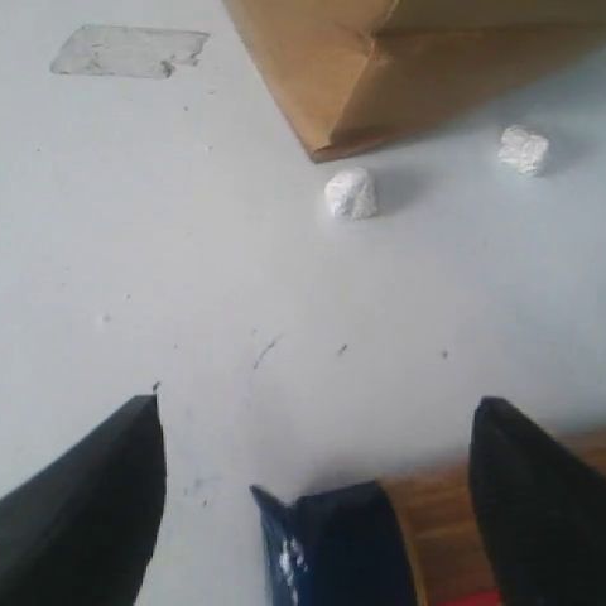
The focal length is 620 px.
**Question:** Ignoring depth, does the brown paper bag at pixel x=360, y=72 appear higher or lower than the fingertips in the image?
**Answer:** higher

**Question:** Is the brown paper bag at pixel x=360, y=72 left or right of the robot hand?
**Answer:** right

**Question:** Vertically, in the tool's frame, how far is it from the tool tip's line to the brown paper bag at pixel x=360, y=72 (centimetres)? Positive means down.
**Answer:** -6.4

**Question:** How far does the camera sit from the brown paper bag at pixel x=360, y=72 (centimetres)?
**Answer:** 17.3

